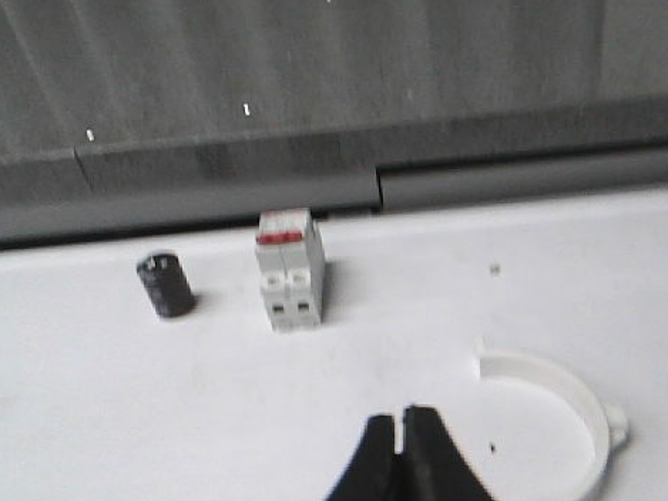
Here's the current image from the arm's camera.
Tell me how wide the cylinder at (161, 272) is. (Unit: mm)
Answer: 27 millimeters
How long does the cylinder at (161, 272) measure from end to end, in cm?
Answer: 5.1 centimeters
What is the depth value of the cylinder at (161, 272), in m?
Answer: 0.496 meters
